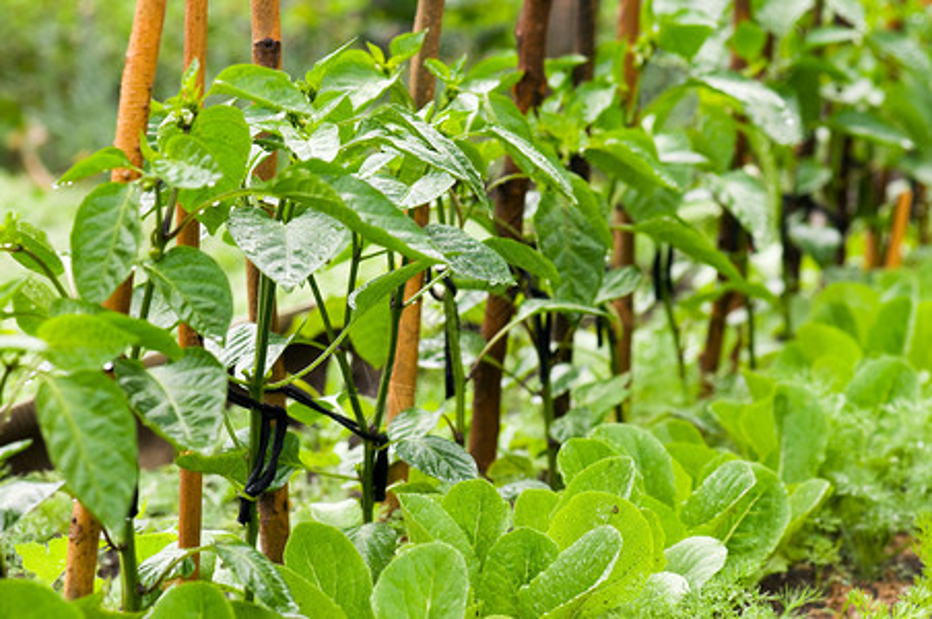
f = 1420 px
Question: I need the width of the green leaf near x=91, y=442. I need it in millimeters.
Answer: 51 mm

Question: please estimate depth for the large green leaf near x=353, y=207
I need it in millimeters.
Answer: 874 mm

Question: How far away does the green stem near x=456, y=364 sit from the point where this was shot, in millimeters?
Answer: 1221 mm

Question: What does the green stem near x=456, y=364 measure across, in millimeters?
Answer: 11 mm

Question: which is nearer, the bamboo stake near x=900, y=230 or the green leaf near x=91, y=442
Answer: The green leaf

